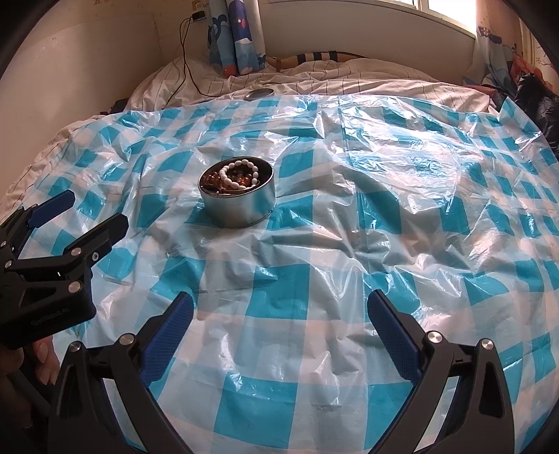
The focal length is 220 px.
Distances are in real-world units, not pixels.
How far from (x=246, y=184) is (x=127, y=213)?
21.9cm

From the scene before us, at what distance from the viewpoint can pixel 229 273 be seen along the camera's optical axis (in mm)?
214

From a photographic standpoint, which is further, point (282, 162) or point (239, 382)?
point (282, 162)

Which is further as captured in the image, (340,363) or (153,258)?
(153,258)

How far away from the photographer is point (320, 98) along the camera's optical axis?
0.538 metres

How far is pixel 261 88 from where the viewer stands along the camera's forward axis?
0.643 meters

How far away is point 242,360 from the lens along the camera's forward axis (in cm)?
15.5

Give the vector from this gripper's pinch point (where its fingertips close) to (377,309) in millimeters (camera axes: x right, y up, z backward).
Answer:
(48, -2, 32)

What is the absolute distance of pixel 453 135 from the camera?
1.207 feet

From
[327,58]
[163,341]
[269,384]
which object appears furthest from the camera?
[327,58]

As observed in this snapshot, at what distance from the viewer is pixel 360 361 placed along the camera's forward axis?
0.448ft

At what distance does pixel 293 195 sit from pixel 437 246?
0.643ft

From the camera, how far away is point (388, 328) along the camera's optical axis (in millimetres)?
83

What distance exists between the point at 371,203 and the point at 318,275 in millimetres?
116

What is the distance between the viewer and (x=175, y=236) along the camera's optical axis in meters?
0.244

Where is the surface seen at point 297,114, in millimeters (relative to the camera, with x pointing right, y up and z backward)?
(42, 296, -472)

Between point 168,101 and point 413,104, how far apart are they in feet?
2.698

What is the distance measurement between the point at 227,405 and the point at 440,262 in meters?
0.252

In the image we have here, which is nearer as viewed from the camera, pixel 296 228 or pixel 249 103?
pixel 296 228

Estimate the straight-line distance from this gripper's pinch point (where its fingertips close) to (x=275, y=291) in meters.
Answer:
0.071

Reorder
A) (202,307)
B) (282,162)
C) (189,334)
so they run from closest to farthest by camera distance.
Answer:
(189,334)
(202,307)
(282,162)

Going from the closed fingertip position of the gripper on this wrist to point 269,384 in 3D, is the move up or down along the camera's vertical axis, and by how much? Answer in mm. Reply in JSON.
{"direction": "down", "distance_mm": 78}

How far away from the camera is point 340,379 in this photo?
0.422ft

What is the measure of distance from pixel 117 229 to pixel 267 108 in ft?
1.753

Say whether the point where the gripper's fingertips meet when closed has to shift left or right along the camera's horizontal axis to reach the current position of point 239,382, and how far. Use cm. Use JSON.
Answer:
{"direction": "left", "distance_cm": 3.4}

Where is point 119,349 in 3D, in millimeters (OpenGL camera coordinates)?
(-58, -41, -52)

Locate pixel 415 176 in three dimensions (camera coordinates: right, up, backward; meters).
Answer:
(0.198, 0.085, -0.264)
